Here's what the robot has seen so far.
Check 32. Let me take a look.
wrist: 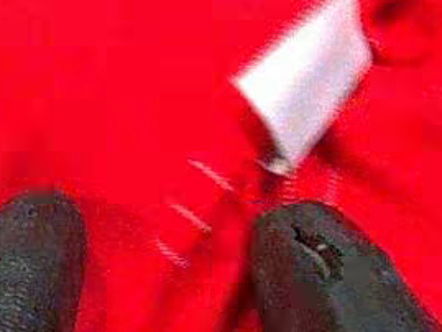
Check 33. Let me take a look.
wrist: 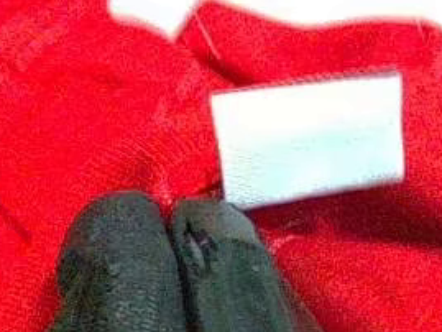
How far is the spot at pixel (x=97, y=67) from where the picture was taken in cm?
The spot at pixel (x=97, y=67) sits about 21.2 centimeters away.

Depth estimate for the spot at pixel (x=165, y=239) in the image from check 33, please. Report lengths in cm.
Looks like 8.2 centimeters.

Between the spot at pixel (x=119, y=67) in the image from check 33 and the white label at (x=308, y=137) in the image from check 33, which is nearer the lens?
Going with the white label at (x=308, y=137) in the image from check 33.

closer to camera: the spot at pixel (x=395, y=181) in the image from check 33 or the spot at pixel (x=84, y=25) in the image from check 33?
Going with the spot at pixel (x=395, y=181) in the image from check 33.

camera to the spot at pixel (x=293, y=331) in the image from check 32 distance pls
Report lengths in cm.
Close to 8.0 centimeters.

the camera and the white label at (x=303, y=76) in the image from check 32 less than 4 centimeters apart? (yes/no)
No.

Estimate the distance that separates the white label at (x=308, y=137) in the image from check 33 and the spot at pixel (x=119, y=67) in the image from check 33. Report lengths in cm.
Around 12.0 centimeters.

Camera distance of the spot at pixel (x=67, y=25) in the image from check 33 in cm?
That's 23.8 centimeters.

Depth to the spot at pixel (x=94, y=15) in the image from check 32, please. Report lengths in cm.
11.1 centimeters from the camera.

